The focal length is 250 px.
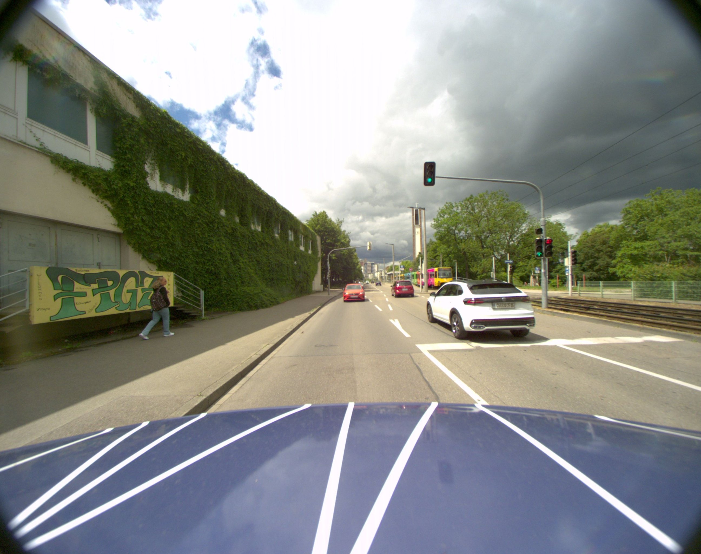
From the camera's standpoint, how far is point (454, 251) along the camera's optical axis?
52395 millimetres

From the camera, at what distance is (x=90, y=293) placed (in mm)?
5892

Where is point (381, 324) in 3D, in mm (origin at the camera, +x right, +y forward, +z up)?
(1155, 9553, -1743)

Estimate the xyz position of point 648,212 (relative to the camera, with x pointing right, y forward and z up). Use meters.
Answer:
(64.19, 53.20, 14.60)

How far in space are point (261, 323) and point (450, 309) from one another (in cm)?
716

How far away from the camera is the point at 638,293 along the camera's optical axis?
13650mm

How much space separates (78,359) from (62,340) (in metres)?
2.31

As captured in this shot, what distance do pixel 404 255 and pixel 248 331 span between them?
163 ft

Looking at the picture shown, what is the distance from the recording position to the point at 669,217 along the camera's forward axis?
4742 cm

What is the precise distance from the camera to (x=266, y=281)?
18.0 metres

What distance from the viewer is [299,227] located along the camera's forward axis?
26.8 m

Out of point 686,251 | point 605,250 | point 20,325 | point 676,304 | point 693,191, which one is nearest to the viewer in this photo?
point 20,325

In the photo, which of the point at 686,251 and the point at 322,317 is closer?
the point at 322,317

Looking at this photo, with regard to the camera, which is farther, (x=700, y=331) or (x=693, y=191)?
(x=693, y=191)

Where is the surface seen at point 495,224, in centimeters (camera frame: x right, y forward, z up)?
(2555, 4369, 982)

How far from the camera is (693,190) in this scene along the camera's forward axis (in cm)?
5054

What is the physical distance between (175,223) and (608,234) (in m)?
88.4

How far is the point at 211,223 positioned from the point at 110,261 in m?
4.78

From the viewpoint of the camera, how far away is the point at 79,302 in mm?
5676

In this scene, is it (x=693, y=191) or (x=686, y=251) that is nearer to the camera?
(x=686, y=251)

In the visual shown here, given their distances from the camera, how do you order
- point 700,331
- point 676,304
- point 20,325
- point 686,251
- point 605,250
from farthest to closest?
point 605,250, point 686,251, point 676,304, point 700,331, point 20,325

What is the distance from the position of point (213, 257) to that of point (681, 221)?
266ft

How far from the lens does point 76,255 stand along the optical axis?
7.24 metres
